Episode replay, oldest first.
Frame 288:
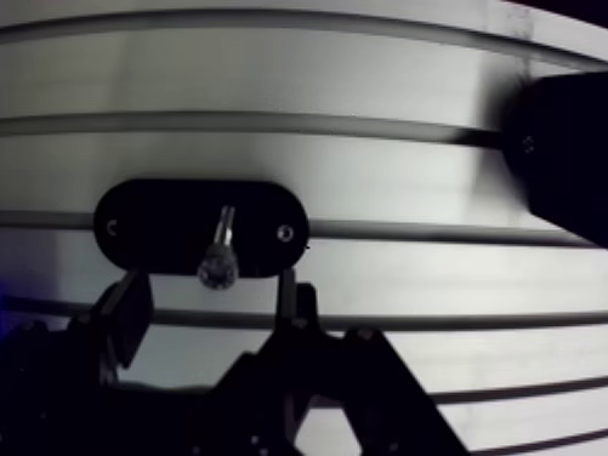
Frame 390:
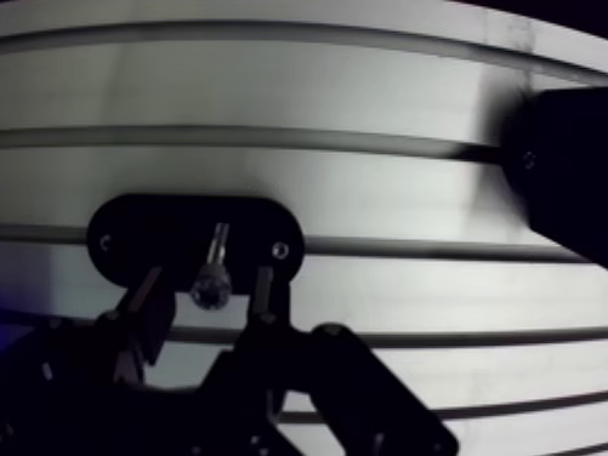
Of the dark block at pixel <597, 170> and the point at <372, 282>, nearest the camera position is the dark block at pixel <597, 170>.
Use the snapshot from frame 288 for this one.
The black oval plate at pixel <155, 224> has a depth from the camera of 0.21 m.
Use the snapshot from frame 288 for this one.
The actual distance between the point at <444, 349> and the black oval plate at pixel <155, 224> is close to 0.17 m.
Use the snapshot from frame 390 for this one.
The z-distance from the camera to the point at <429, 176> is 0.22 m.
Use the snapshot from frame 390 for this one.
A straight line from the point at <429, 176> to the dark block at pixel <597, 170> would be 0.08 m long.
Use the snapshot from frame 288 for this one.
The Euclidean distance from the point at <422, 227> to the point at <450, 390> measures 0.10 m.
